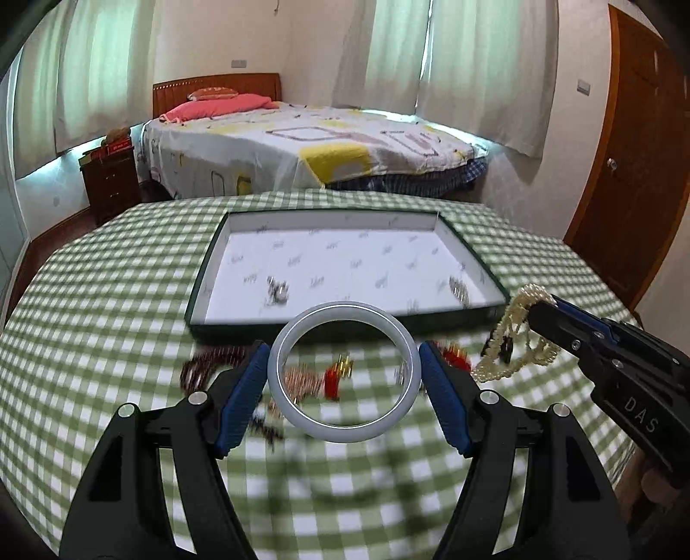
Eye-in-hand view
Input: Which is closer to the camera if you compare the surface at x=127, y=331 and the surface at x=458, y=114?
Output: The surface at x=127, y=331 is nearer the lens.
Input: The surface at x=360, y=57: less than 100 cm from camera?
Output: no
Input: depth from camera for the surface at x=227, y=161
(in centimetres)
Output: It's about 69.0 cm away.
